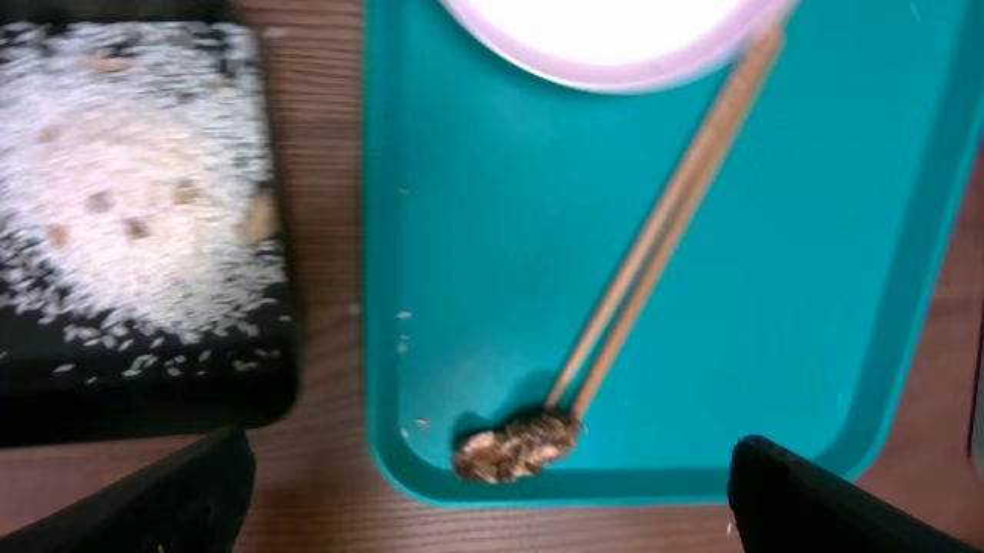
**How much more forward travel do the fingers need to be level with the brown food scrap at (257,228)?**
15.2 centimetres.

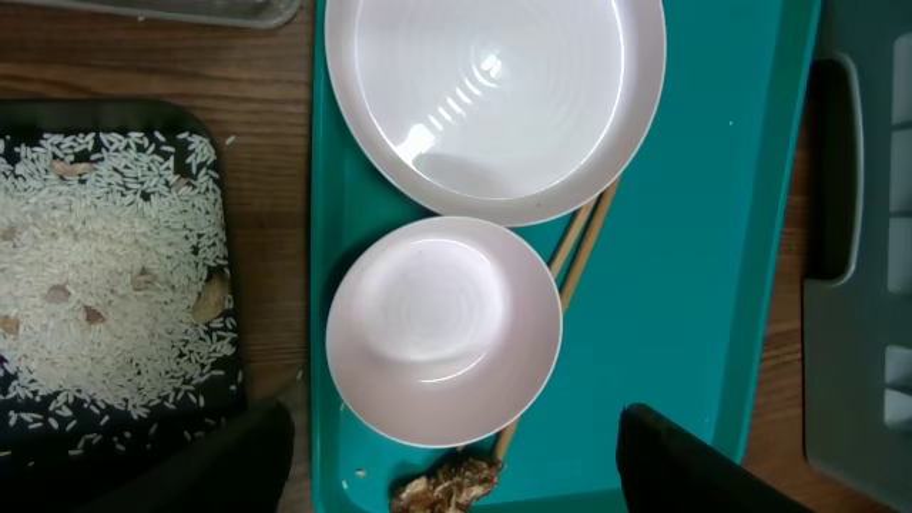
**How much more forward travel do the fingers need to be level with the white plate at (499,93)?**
20.2 centimetres.

